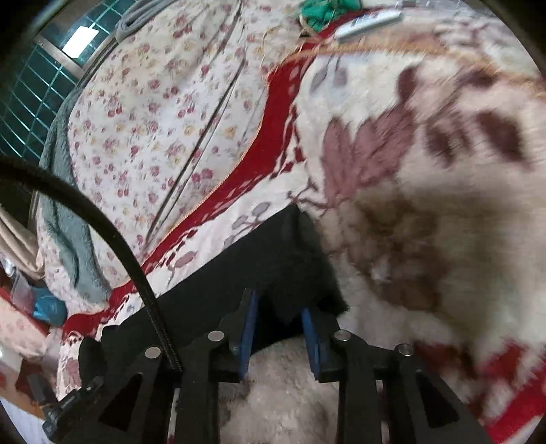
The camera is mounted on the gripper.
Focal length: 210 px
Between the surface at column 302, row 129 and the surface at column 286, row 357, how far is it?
24.0 cm
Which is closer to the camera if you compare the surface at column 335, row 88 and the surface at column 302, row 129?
the surface at column 335, row 88
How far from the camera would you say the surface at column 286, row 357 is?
13.0 cm
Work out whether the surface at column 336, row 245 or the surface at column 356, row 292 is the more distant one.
the surface at column 336, row 245
